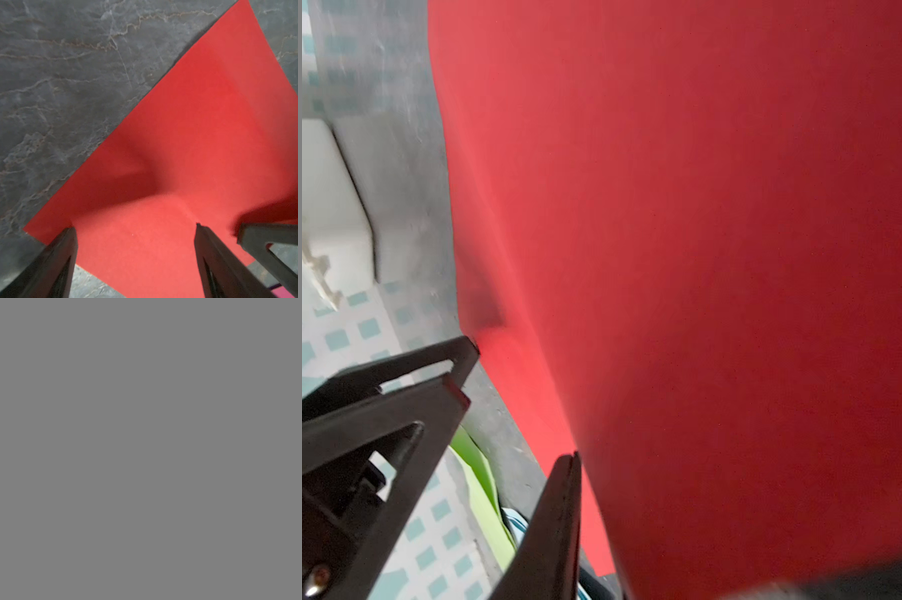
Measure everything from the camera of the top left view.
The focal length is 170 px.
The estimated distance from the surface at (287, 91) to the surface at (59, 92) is 0.195 metres.
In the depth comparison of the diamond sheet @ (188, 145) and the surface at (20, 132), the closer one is the surface at (20, 132).
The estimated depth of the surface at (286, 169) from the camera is 0.171 metres.
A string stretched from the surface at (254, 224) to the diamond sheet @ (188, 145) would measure 0.082 metres.
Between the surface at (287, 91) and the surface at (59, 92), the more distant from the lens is the surface at (287, 91).
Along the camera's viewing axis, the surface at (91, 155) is 0.093 metres out.
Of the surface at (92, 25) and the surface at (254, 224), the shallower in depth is the surface at (92, 25).
